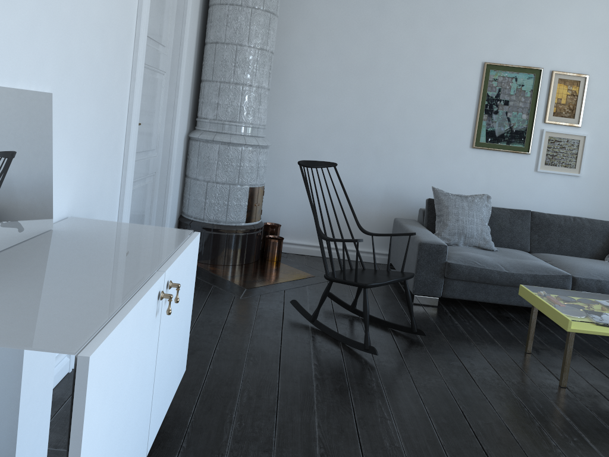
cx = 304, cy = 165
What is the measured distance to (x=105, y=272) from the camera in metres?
8.43

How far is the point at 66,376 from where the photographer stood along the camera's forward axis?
104 cm

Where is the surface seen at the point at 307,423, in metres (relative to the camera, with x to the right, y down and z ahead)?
(0.01, 1.08, 2.19)

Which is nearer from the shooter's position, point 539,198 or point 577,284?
point 577,284

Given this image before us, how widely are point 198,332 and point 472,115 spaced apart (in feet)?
10.9

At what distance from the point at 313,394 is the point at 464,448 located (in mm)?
687

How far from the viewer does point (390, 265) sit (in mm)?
4944

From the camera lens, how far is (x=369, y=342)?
2.92 metres

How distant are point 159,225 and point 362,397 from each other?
2.10 m

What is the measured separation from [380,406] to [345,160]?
2835 mm

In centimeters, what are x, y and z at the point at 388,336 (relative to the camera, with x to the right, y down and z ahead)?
(52, 106, 325)

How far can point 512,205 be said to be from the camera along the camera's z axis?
199 inches

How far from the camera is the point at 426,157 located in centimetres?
501

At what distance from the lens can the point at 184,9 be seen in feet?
12.5

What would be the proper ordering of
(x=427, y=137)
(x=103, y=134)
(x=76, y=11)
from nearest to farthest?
(x=76, y=11) < (x=103, y=134) < (x=427, y=137)

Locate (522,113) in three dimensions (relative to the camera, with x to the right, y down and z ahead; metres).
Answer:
(2.07, -0.50, 4.98)

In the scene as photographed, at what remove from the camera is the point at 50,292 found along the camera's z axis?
26.1 feet

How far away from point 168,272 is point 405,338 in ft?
6.69

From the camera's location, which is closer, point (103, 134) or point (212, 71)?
point (103, 134)

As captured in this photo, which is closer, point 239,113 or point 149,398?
point 149,398

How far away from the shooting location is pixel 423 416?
236 centimetres

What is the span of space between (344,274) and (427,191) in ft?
7.26

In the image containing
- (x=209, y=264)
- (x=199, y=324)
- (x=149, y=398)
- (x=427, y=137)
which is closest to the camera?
(x=149, y=398)
